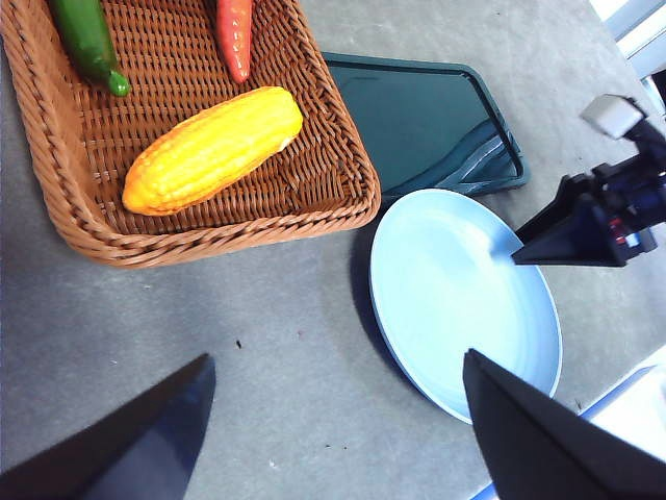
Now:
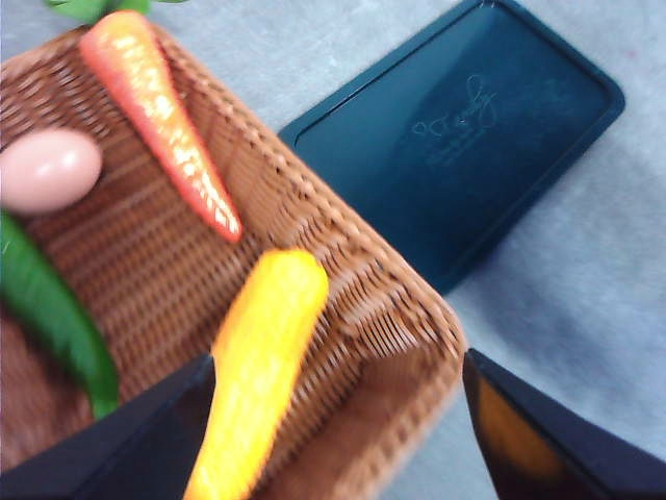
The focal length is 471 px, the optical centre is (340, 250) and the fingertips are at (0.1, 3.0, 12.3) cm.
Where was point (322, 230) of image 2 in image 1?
[312, 97]
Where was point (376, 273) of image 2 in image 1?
[337, 138]
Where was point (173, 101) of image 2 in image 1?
out of view
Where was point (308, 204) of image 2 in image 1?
[310, 75]
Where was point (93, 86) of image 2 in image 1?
out of view
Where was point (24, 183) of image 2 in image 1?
out of view
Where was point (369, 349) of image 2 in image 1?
[302, 201]
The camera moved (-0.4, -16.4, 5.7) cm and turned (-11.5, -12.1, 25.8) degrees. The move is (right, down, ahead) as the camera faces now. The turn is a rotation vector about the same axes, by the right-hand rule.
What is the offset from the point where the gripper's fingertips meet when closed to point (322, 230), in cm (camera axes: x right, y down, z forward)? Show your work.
In image 1: (312, 97)
Lens distortion: small
Corrected for the turn = (312, 97) rotated by (11.5, 12.1, -25.8) degrees = (319, -4)
Shift in y = -4 − 230 = -234 px
Pixels from centre = -4 − 250 = -254 px
Depth = (focal length × move down − pixels from centre × move ahead) ÷ shift = (471 × (-16.4) − (-254) × 5.7) ÷ (-234) = (-7724.4 − (-1447.8)) ÷ (-234) = -6276.6 ÷ (-234) = 26.8 cm
Right of the camera = (x − centre x) × depth ÷ focal length = (322 − 340) × 26.8 ÷ 471 = -1.0 cm
Down from the camera = (y − centre y) × depth ÷ focal length = (230 − 250) × 26.8 ÷ 471 = -1.1 cm
Offset = (right, down, depth) − fingertips = (-1.0, -1.1, 26.8) − (0.1, 3.0, 12.3) = (-1.1, -4.1, 14.5) cm
Is that point where the fingertips would close? no
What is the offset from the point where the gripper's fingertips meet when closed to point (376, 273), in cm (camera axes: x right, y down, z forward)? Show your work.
In image 1: (337, 138)
Lens distortion: small
Corrected for the turn = (337, 138) rotated by (11.5, 12.1, -25.8) degrees = (363, 24)
Shift in y = 24 − 273 = -249 px
Pixels from centre = 24 − 250 = -226 px
Depth = (focal length × move down − pixels from centre × move ahead) ÷ shift = (471 × (-16.4) − (-226) × 5.7) ÷ (-249) = (-7724.4 − (-1288.2)) ÷ (-249) = -6436.2 ÷ (-249) = 25.8 cm
Right of the camera = (x − centre x) × depth ÷ focal length = (376 − 340) × 25.8 ÷ 471 = 2.0 cm
Down from the camera = (y − centre y) × depth ÷ focal length = (273 − 250) × 25.8 ÷ 471 = 1.3 cm
Offset = (right, down, depth) − fingertips = (2.0, 1.3, 25.8) − (0.1, 3.0, 12.3) = (1.9, -1.7, 13.5) cm
Is that point where the fingertips would close? no
